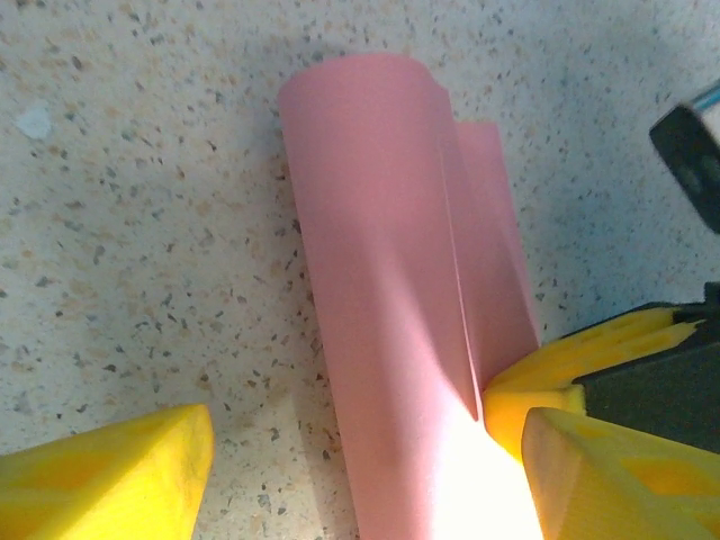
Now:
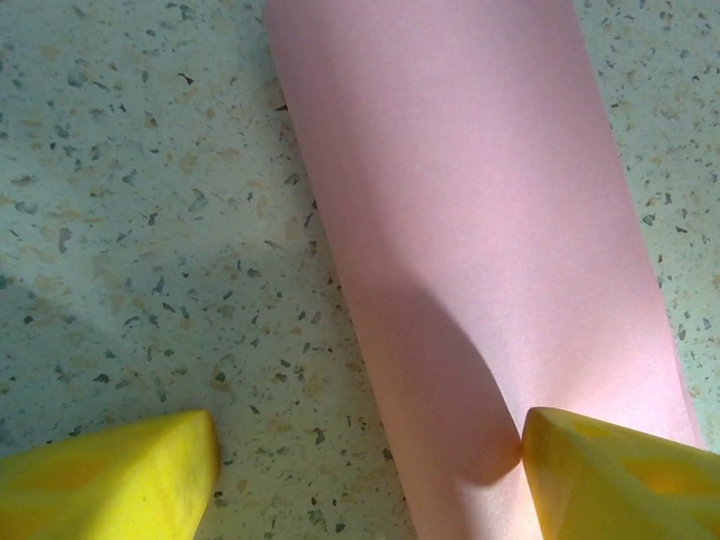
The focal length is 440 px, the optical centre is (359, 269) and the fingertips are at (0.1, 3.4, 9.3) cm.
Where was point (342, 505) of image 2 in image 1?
[285, 493]
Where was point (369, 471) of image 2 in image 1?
[310, 468]
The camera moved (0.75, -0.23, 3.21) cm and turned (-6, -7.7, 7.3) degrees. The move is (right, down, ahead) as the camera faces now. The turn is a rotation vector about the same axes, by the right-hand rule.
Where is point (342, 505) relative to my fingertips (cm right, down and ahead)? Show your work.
Match in image 1: (285, 493)
Lens distortion: small
With the camera's turn undone = (285, 493) rotated by (6, 7.7, -7.3) degrees = (371, 439)
Shift in y = 439 - 505 = -66 px
Pixels from centre = 439 - 269 = 170 px
Depth = (focal length · move down - pixels from centre · move ahead) / shift = (440 · (-0.23) - 170 · 3.21) / (-66) = (-101.2 - 545.7) / (-66) = -646.9 / (-66) = 9.8 cm
Right of the camera = (x - centre x) · depth / focal length = (342 - 359) · 9.8 / 440 = -0.4 cm
Down from the camera = (y - centre y) · depth / focal length = (505 - 269) · 9.8 / 440 = 5.3 cm
From the fingertips = (right, down, depth) - fingertips = (-0.4, 5.3, 9.8) - (0.1, 3.4, 9.3) = (-0.5, 1.9, 0.5) cm
Would the fingertips close on that exact spot? no
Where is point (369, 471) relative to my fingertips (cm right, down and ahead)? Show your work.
Match in image 1: (310, 468)
Lens distortion: small
With the camera's turn undone = (310, 468) rotated by (6, 7.7, -7.3) degrees = (392, 415)
Shift in y = 415 - 471 = -56 px
Pixels from centre = 415 - 269 = 146 px
Depth = (focal length · move down - pixels from centre · move ahead) / shift = (440 · (-0.23) - 146 · 3.21) / (-56) = (-101.2 - 468.66) / (-56) = -569.86 / (-56) = 10.2 cm
Right of the camera = (x - centre x) · depth / focal length = (369 - 359) · 10.2 / 440 = 0.2 cm
Down from the camera = (y - centre y) · depth / focal length = (471 - 269) · 10.2 / 440 = 4.7 cm
From the fingertips = (right, down, depth) - fingertips = (0.2, 4.7, 10.2) - (0.1, 3.4, 9.3) = (0.1, 1.3, 0.9) cm
Would the fingertips close on that exact spot? maybe
